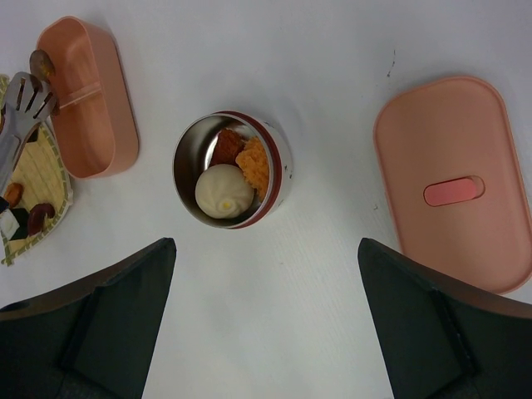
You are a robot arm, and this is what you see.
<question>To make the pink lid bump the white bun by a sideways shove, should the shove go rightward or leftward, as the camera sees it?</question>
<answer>leftward</answer>
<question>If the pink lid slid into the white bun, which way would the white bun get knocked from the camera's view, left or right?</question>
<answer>left</answer>
